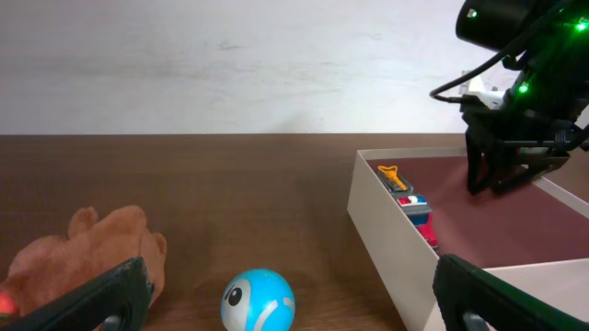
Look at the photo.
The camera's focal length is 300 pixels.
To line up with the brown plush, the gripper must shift left.
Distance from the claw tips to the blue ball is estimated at 14.2 centimeters.
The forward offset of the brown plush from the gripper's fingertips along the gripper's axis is 9.7 centimeters.
